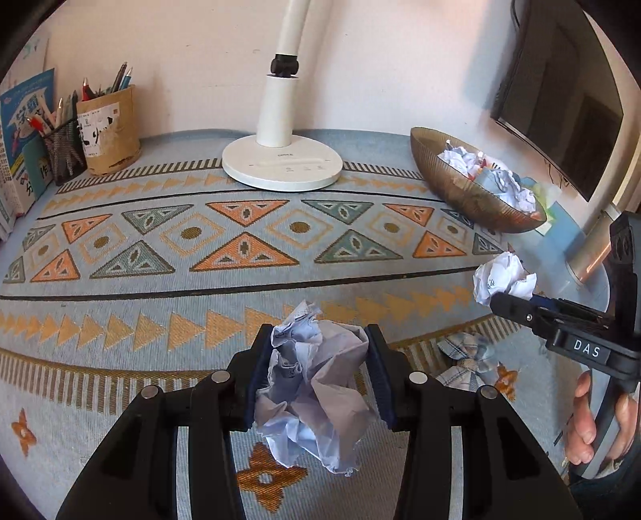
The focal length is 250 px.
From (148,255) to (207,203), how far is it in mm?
83

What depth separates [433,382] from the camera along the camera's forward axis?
70 mm

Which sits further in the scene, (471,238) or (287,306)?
(471,238)

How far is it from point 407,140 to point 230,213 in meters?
0.37

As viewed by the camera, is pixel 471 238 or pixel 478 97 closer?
pixel 471 238

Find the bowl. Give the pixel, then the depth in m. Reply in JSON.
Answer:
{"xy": [453, 188], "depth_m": 0.259}

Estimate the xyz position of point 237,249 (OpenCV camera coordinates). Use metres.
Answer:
(-0.065, -0.014, 0.193)

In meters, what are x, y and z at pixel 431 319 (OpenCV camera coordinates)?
(0.092, 0.043, 0.181)

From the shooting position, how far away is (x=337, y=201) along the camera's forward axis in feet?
0.87

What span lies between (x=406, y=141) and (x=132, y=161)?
472 millimetres

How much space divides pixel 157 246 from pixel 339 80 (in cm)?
35.0

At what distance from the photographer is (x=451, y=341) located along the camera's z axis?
0.16 meters

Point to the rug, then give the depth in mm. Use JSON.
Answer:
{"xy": [281, 248], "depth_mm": 202}

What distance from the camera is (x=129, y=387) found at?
0.10m

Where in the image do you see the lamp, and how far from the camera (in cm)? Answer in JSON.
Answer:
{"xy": [281, 164], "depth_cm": 26.8}

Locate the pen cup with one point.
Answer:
(108, 132)

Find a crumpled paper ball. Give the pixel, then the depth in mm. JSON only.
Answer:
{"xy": [317, 384], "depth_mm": 83}

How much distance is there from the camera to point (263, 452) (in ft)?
0.33

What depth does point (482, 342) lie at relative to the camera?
15.8 centimetres

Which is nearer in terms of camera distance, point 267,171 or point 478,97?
point 267,171

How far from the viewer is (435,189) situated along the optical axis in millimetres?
306

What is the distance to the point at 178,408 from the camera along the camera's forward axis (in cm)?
6.1
